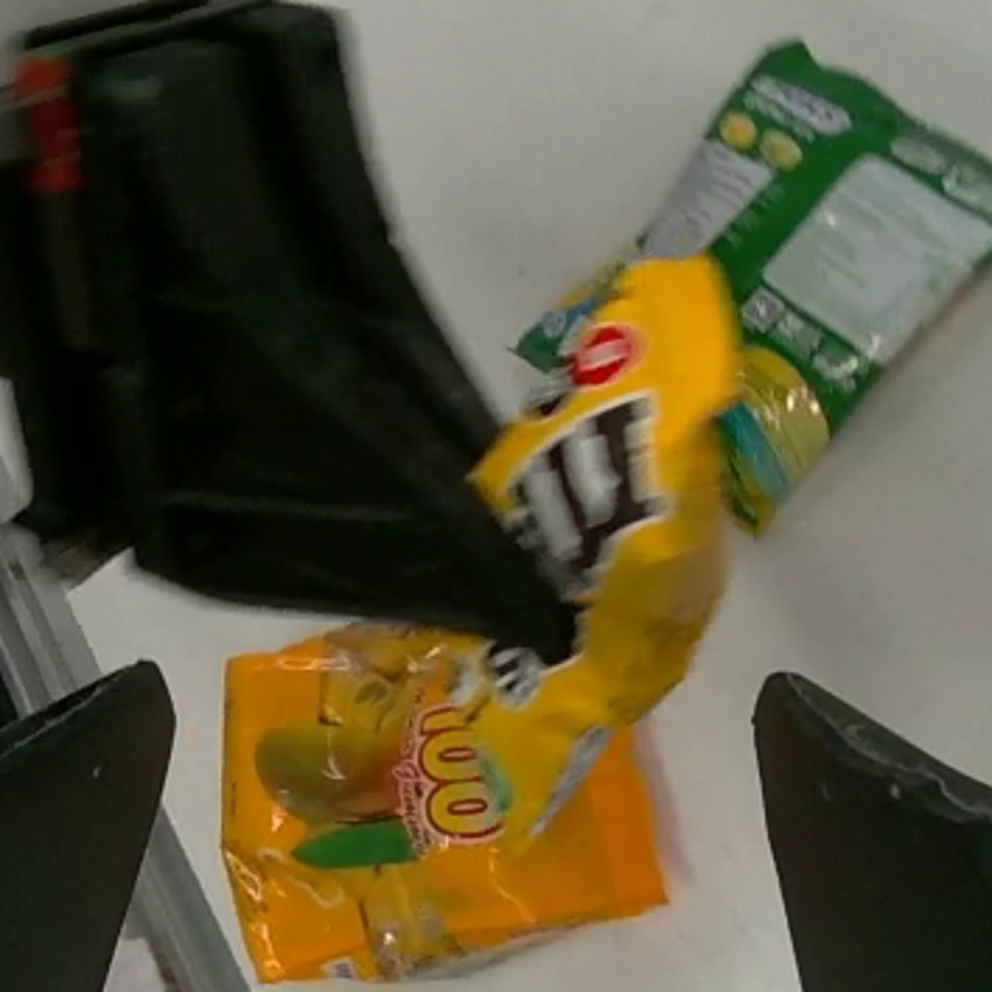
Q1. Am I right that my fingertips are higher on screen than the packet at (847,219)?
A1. no

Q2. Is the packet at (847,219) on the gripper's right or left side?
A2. right

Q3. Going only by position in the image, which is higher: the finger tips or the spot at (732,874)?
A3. the finger tips

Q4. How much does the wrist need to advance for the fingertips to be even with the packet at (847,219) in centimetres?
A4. 25.9

